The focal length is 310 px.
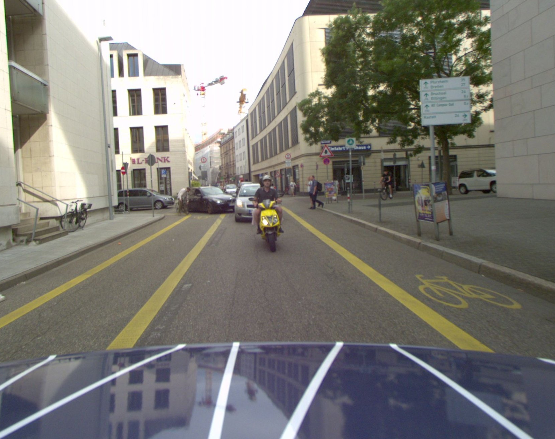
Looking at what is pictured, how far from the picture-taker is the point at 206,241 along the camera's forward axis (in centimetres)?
904

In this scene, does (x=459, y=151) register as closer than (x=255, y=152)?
Yes

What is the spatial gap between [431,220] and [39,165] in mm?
11442

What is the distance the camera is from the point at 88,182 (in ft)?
38.3

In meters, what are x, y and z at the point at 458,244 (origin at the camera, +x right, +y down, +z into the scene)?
(3.89, 0.50, 7.47)

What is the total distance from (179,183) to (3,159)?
72.1 feet

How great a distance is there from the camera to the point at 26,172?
29.3ft

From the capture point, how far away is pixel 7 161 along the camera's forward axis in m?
6.99

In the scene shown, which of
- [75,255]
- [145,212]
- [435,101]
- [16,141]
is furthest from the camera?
[145,212]

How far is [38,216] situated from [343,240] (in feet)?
31.9

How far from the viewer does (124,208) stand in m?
20.7

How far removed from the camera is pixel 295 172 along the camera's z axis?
120 feet

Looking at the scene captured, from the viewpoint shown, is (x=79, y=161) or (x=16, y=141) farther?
(x=79, y=161)

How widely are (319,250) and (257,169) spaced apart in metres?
56.5

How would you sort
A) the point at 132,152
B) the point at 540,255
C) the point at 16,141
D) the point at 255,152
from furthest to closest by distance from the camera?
1. the point at 255,152
2. the point at 132,152
3. the point at 16,141
4. the point at 540,255

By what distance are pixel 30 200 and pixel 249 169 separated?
62217mm

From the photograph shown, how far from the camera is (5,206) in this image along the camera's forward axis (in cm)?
696

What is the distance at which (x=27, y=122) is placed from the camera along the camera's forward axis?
874 centimetres

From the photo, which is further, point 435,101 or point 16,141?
point 16,141

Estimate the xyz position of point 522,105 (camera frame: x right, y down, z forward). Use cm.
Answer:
(944, -456, 1311)

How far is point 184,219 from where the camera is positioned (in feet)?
48.6

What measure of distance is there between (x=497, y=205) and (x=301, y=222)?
760 cm

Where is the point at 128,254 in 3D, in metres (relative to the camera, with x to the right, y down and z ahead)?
(-4.05, 0.93, 7.82)
